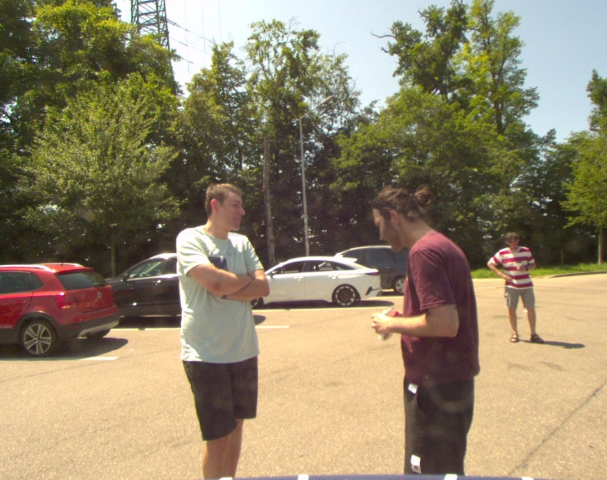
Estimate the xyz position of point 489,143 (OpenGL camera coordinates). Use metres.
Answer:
(13.50, 6.94, -31.95)

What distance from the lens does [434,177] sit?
2729cm

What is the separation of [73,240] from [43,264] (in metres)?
5.44

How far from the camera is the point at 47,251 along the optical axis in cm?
2115

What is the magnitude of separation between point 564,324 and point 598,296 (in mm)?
5961

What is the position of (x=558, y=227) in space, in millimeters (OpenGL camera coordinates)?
(20095, 952, -34318)

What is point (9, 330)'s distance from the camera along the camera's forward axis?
6775 mm

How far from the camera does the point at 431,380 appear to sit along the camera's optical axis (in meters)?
1.61

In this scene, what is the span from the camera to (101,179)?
15691 mm

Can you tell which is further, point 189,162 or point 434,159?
point 434,159

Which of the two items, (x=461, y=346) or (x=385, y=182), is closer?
(x=461, y=346)

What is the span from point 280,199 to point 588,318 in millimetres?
20084

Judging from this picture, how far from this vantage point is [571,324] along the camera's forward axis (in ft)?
29.5

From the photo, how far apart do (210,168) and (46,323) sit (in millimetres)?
19257

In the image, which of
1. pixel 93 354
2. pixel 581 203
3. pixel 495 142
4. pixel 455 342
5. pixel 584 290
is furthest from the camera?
pixel 495 142

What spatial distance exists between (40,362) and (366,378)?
6639 millimetres

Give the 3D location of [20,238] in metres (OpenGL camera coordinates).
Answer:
(-13.35, 0.03, -20.72)

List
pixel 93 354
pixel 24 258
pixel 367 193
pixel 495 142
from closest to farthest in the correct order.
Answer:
pixel 93 354 < pixel 24 258 < pixel 367 193 < pixel 495 142

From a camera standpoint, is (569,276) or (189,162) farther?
(189,162)

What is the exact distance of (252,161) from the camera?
30160mm

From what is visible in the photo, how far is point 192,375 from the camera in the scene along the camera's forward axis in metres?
2.20

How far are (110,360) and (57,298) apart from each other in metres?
1.29

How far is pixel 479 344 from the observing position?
70.4 inches
